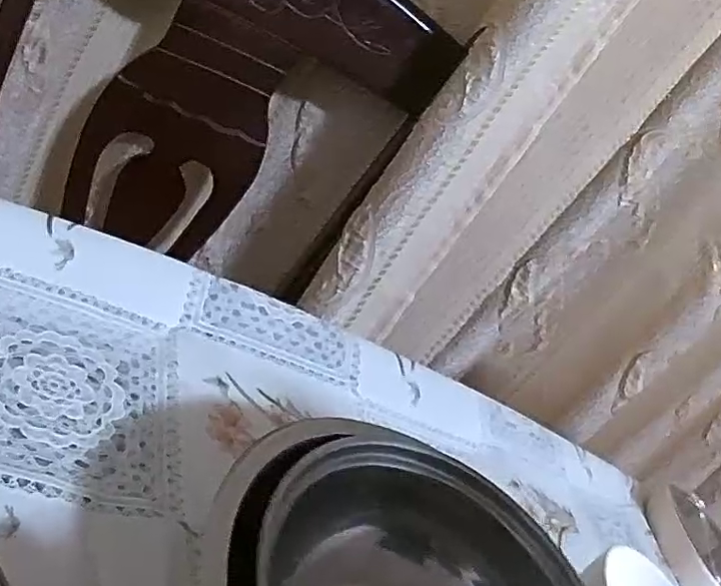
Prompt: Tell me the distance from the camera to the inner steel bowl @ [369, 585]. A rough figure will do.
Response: 19 cm, roughly.

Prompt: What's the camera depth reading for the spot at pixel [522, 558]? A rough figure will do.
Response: It's about 21 cm away.

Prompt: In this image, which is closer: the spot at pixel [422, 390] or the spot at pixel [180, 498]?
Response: the spot at pixel [180, 498]

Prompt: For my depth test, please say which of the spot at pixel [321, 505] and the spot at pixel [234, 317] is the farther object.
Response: That would be the spot at pixel [234, 317].

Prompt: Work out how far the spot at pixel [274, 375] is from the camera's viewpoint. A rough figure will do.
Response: It's roughly 28 cm from the lens.

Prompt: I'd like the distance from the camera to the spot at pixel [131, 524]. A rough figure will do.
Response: The depth is 17 cm.

